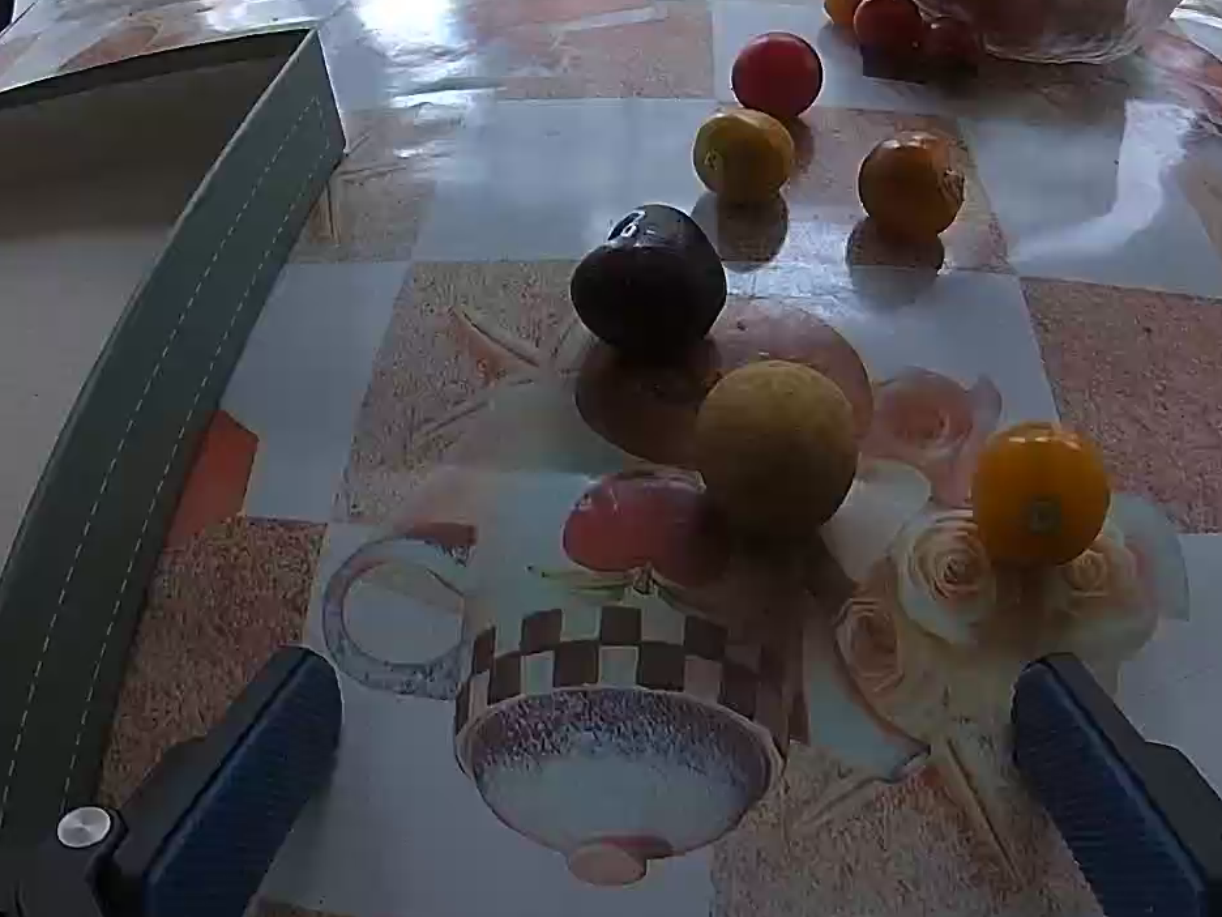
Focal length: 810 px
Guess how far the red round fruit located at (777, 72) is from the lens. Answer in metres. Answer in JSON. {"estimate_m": 0.181}
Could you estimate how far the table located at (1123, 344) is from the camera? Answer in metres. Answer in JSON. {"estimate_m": 0.153}
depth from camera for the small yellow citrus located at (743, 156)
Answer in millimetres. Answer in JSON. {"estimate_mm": 163}
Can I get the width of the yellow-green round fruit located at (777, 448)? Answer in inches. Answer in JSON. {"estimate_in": 1.0}
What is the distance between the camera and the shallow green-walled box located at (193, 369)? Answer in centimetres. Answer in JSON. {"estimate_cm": 13.1}
